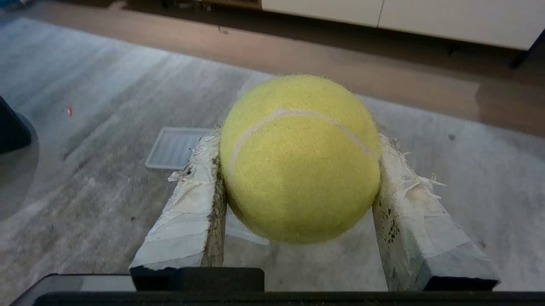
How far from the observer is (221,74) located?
49.52 inches

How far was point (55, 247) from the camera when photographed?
80.2 cm

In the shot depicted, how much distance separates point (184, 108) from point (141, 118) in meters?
0.173

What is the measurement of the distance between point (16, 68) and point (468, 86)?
2139 millimetres

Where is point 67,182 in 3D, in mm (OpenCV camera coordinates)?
(-706, 85, 942)

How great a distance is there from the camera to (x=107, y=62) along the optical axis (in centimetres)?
137.5

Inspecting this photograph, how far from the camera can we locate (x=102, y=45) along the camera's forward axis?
1477 millimetres

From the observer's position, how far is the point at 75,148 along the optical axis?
1.040 meters

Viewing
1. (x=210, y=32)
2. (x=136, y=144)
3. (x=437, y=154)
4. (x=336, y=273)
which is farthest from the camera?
(x=210, y=32)

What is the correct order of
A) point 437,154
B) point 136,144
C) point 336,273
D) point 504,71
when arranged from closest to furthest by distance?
1. point 336,273
2. point 437,154
3. point 136,144
4. point 504,71

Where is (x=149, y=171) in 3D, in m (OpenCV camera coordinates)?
(-0.425, 0.051, 0.949)

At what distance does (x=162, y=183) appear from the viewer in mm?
914

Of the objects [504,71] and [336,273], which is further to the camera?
[504,71]

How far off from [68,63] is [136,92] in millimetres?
514

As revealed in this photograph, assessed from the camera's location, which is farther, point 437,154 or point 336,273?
point 437,154

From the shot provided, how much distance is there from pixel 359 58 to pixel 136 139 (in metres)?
1.034

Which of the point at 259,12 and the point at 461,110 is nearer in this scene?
the point at 461,110

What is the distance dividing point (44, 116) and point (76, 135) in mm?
234

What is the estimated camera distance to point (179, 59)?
1.351 metres

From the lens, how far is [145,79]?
126.5 cm

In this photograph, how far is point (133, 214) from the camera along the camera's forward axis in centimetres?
85.0

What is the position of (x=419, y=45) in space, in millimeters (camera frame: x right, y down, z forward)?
(704, -537, 1312)

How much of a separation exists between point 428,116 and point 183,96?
98.8 cm
